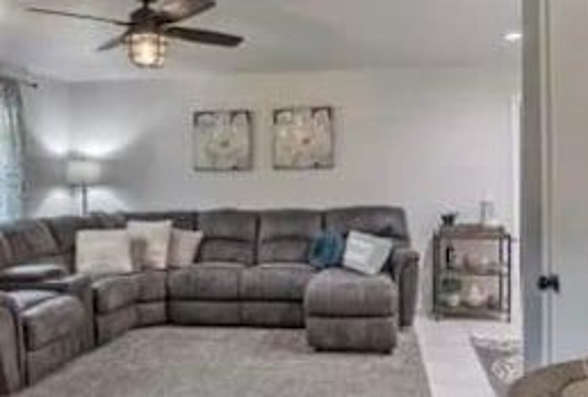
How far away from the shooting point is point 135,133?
7774mm

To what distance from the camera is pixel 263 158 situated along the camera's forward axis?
7555mm

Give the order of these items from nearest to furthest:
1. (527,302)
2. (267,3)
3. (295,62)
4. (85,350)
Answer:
(527,302) → (267,3) → (85,350) → (295,62)

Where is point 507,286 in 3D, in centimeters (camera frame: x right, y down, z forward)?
(201, 83, 689)

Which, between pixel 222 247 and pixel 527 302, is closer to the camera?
pixel 527 302

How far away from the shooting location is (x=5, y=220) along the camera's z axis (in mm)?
6483

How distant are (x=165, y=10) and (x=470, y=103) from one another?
4.11m

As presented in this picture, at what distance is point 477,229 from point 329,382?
2.80 m

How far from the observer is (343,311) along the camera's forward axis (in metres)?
5.43

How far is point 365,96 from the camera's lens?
7.33 meters

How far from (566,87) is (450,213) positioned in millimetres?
4738

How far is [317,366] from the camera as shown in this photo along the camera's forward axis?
5.04 meters

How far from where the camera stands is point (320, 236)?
6835 millimetres

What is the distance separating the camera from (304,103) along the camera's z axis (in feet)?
24.3

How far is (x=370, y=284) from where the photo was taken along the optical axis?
5541 mm

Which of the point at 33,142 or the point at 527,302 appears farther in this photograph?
the point at 33,142

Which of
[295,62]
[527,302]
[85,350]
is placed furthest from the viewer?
[295,62]

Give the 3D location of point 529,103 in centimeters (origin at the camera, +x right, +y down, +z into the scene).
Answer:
(100, -40, 309)

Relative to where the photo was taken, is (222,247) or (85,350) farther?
(222,247)

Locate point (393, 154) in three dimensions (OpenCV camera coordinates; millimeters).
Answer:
(994, -452, 7314)

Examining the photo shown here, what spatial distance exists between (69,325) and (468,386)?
2742mm

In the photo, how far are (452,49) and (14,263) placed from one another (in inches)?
160

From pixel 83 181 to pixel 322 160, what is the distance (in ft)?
8.39
